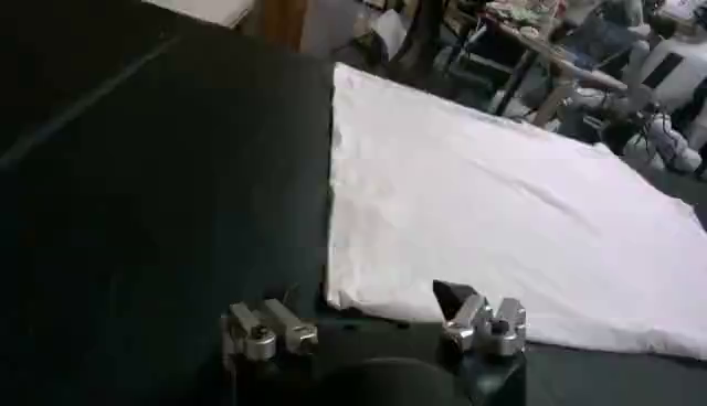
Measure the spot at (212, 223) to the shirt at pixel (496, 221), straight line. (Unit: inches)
Roughly 11.0 inches
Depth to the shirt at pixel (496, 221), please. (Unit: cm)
Roughly 38.1 centimetres
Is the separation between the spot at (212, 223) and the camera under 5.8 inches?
Nope
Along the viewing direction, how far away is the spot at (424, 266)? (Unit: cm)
Roughly 30.0 centimetres
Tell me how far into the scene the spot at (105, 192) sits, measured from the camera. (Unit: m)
Roughly 0.249 metres
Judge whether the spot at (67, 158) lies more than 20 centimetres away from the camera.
Yep
